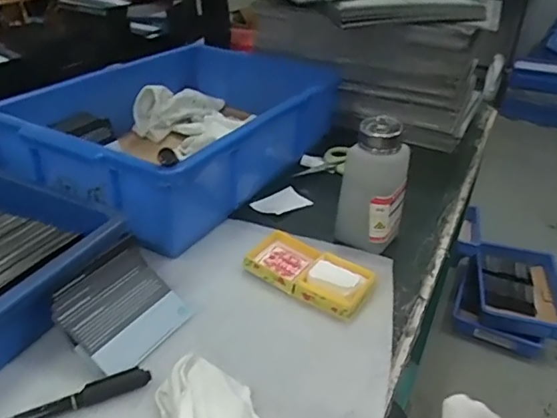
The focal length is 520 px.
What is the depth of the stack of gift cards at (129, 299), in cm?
39.6
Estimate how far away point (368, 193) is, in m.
0.48
